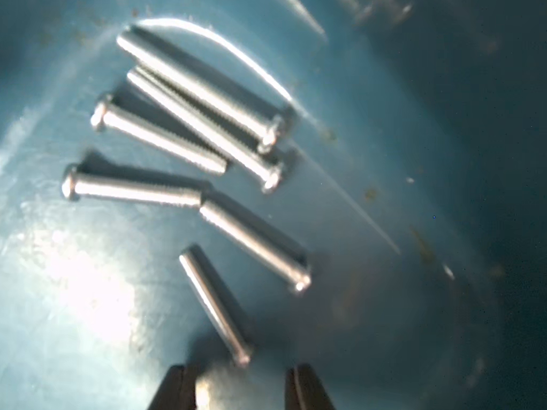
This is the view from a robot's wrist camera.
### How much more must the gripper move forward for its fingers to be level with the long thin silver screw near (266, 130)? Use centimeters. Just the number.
2.3

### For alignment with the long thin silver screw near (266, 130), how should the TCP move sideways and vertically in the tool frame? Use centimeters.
right: 0.2 / up: 5.9

